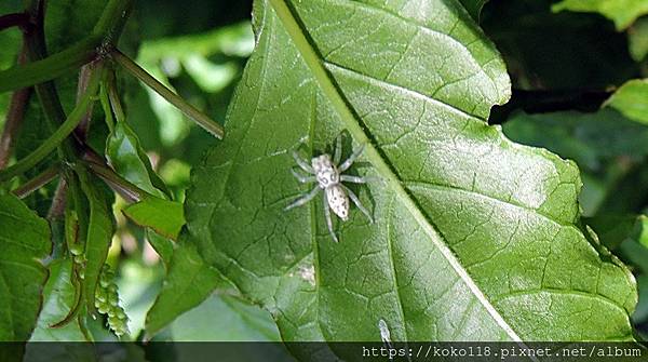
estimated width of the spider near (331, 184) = 1.0 cm.
